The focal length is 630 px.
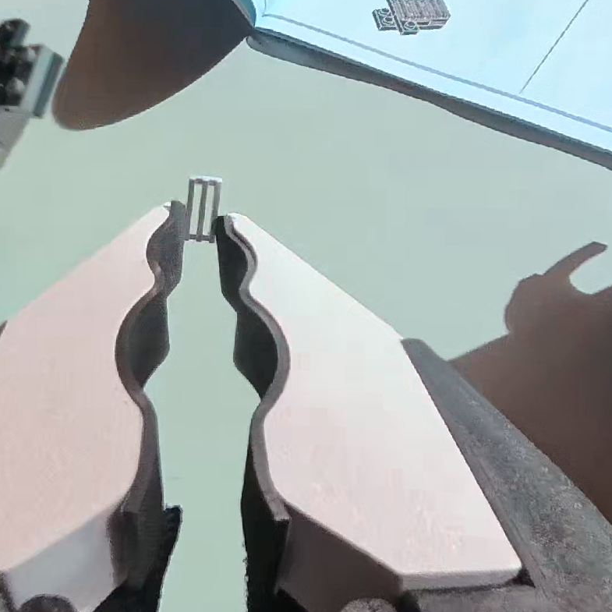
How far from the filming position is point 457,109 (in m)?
0.20

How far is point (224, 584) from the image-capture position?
0.17 m

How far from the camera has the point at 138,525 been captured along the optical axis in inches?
2.76

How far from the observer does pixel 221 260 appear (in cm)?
13.1

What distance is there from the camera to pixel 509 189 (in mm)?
187

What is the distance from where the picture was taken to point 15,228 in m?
0.24

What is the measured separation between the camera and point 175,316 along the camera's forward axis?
8.04 inches

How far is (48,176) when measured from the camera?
244 millimetres
